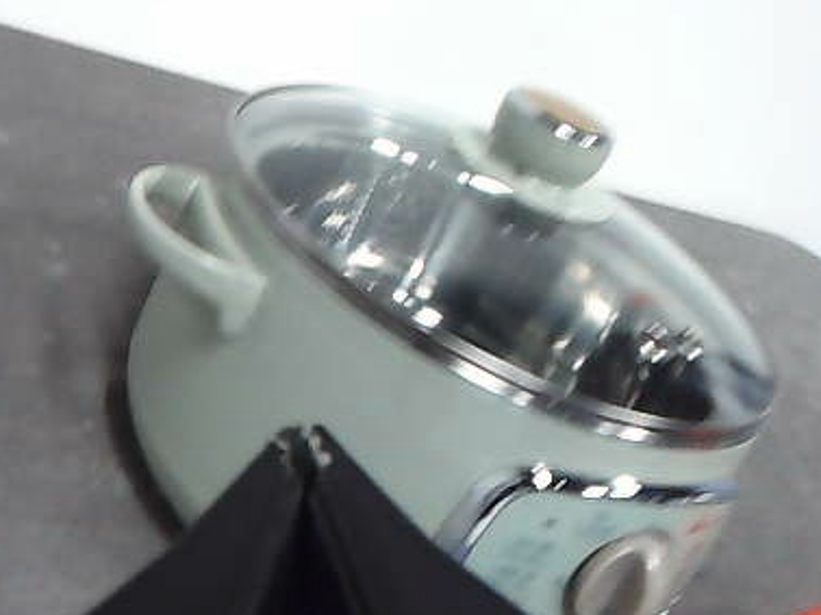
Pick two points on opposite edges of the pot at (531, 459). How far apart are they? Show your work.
True size ≈ 22.2 cm
Opposite edges: (136, 232), (753, 432)
Apparent size = √((753 − 136)² + (432 − 232)²) = 649 px
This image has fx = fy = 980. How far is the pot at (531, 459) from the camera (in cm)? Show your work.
Distance = focal length × true size / apparent size = 980 × 22.2 / 649 = 33.5 cm
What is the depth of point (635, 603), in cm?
32.9
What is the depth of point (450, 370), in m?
0.299
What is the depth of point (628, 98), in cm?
96.0
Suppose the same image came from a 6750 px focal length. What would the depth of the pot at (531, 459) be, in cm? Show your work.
Distance = focal length × true size / apparent size = 6750 × 22.2 / 649 = 230.9 cm
